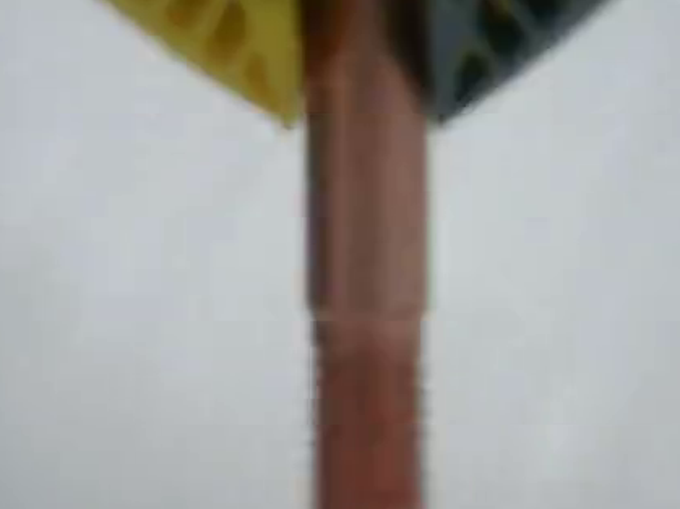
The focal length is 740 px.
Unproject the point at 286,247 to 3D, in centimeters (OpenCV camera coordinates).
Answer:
(-1.7, -0.2, 23.3)

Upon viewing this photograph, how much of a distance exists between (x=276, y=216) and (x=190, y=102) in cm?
4.2

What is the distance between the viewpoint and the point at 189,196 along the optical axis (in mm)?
233

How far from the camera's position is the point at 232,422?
0.861ft

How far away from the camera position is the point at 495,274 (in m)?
0.224

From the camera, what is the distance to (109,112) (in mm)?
226

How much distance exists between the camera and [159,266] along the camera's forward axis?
24.3cm

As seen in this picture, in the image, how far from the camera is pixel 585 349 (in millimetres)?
228

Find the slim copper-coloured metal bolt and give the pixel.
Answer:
[367,365]

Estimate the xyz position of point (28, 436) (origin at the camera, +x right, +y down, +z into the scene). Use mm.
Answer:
(-113, 67, 276)

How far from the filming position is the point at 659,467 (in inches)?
9.47

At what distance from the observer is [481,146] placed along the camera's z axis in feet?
0.688

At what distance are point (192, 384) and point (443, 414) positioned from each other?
87mm

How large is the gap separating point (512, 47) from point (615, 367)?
168 millimetres

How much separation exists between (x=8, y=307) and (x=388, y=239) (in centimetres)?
20.4
